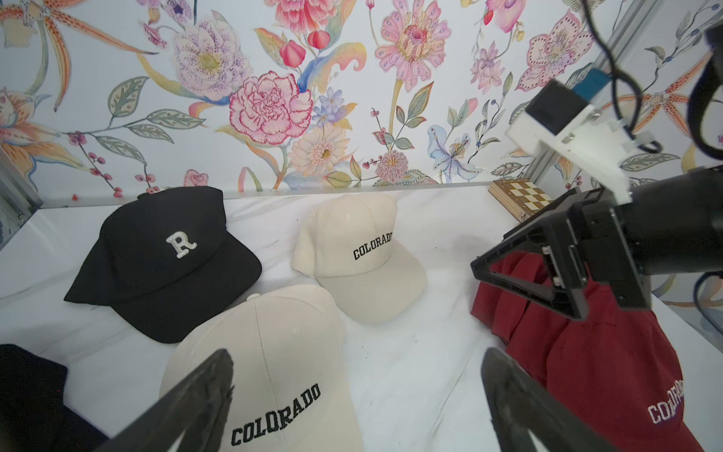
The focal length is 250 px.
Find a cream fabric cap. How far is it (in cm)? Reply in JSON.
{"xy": [347, 251], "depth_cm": 39.2}
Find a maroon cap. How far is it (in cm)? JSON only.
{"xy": [603, 363], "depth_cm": 28.1}
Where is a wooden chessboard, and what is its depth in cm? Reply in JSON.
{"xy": [518, 193], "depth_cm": 64.1}
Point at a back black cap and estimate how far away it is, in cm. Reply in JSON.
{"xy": [167, 267], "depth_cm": 34.5}
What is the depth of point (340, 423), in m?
0.29
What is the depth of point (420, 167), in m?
0.69
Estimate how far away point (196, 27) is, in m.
0.40
